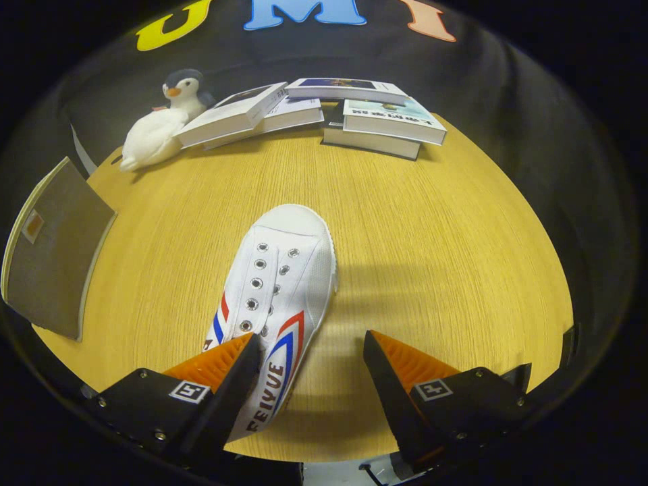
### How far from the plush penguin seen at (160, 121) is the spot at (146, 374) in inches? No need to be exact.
The vector from the spot at (146, 374) to the plush penguin seen at (160, 121) has a length of 19 inches.

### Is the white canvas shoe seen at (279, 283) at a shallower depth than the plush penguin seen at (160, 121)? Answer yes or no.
yes

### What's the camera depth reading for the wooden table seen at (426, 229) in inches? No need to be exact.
From the lens, the wooden table seen at (426, 229) is about 10 inches away.

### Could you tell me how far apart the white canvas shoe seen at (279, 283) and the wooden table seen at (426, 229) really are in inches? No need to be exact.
The 3D distance between the white canvas shoe seen at (279, 283) and the wooden table seen at (426, 229) comes to 7 inches.

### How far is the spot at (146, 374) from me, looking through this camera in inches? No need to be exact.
The spot at (146, 374) has a depth from the camera of 2 inches.

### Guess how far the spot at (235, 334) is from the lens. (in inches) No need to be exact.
Looking through the camera, the spot at (235, 334) is about 5 inches away.

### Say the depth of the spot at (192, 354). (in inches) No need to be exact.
Along the camera's viewing axis, the spot at (192, 354) is 6 inches out.

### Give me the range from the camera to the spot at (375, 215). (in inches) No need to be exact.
In this image, the depth of the spot at (375, 215) is roughly 10 inches.

